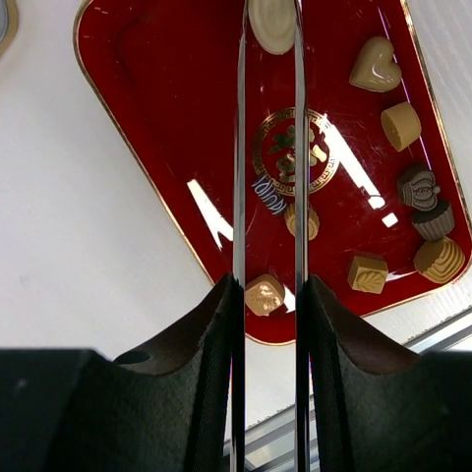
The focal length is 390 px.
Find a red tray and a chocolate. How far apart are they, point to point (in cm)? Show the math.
Red tray: at (156, 59), depth ≈ 22.4 cm
Chocolate: at (434, 223), depth ≈ 23.8 cm
Difference across the image ≈ 19.2 cm
Depth difference = 23.8 − 22.4 = 1.4 cm
Total distance = √(difference across the image² + depth difference²) = √(19.2² + 1.4²) = 19.3 cm
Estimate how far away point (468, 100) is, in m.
0.227
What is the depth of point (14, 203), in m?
0.265
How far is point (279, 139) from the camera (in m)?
0.238
